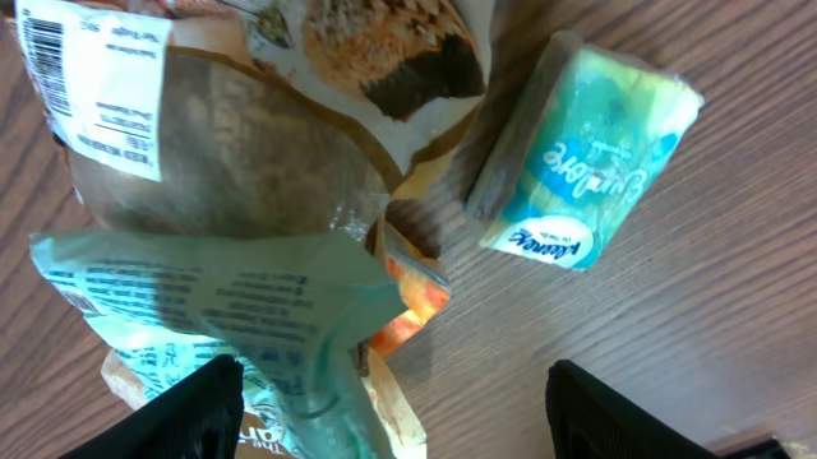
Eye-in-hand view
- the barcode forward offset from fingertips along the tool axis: 4 cm
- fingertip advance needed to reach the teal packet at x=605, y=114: 6 cm
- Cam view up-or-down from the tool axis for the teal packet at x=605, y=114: up
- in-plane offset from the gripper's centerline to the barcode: 9 cm left and 7 cm up
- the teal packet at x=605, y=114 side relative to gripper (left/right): right
